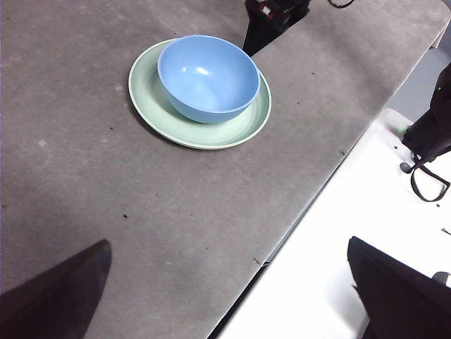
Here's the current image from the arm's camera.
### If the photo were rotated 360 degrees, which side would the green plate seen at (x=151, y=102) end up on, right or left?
left

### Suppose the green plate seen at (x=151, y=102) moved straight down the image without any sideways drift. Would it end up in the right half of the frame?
no

